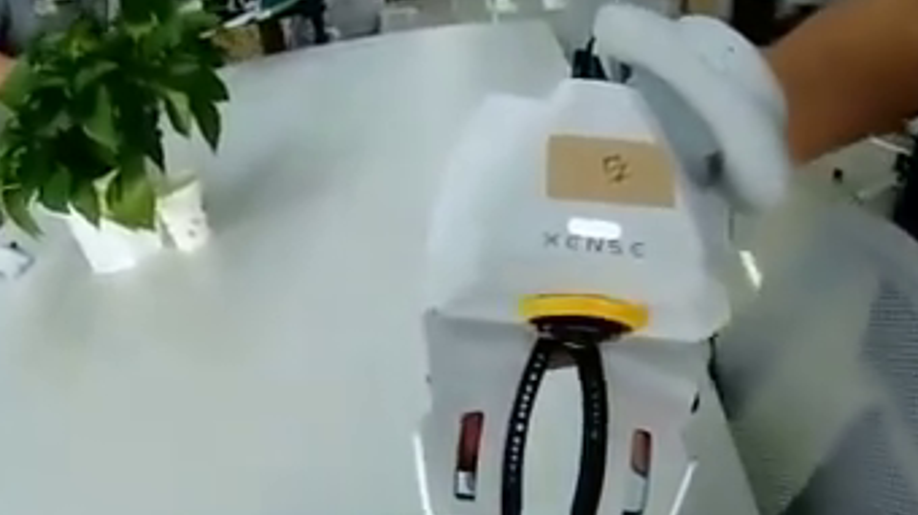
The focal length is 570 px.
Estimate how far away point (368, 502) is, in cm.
33.4
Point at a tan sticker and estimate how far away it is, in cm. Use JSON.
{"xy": [630, 173], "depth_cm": 10.7}
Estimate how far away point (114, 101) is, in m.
0.40
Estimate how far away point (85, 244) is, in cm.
54.2
